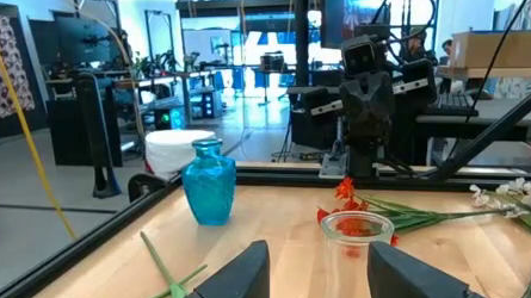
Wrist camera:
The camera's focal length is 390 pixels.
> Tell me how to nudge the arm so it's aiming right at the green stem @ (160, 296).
Left: 0.149 metres, down: 0.188 metres.
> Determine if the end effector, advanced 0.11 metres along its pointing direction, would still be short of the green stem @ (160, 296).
Yep.
